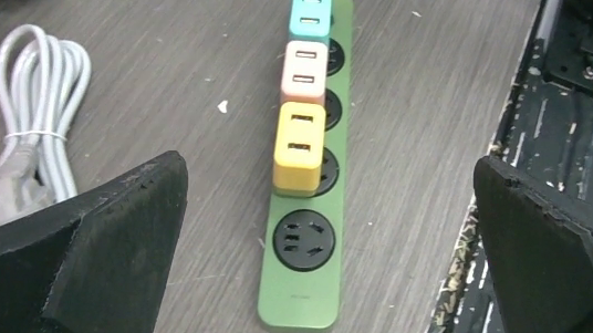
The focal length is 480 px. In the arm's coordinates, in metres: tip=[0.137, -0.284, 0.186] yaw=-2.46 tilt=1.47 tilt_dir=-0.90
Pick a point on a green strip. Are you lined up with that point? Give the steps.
Green strip: pixel (300, 294)
Spot straight below the gripper: (313, 287)
Offset right in the image ≈ -0.008 m
Offset up in the image ≈ -0.004 m
Image right, in the arm's axes = (cos(yaw), sin(yaw)) = (cos(-2.46), sin(-2.46)) = (-0.777, -0.630)
Image up, in the arm's axes = (-sin(yaw), cos(yaw)) = (0.630, -0.777)
Move = offset right × image right + offset up × image up = -0.008 × (-0.777, -0.630) + (-0.004) × (0.630, -0.777) = (0.004, 0.008) m
New position = tip + move = (0.137, -0.284) + (0.004, 0.008) = (0.141, -0.276) m
Length of the move = √(0.004² + 0.008²) = 0.009 m
Lined up (within 0.02 m)? 0.009 < 0.02, so yes
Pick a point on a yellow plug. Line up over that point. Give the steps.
Yellow plug: pixel (300, 134)
Spot straight below the gripper: (313, 287)
Offset right in the image ≈ -0.011 m
Offset up in the image ≈ 0.066 m
Image right, in the arm's axes = (cos(yaw), sin(yaw)) = (cos(-2.46), sin(-2.46)) = (-0.777, -0.630)
Image up, in the arm's axes = (-sin(yaw), cos(yaw)) = (0.630, -0.777)
Move = offset right × image right + offset up × image up = -0.011 × (-0.777, -0.630) + 0.066 × (0.630, -0.777) = (0.050, -0.044) m
New position = tip + move = (0.137, -0.284) + (0.050, -0.044) = (0.187, -0.328) m
Length of the move = √(0.050² + (-0.044)²) = 0.067 m
Lined up to begin with (within 0.02 m)? 0.067 ≥ 0.02, so no
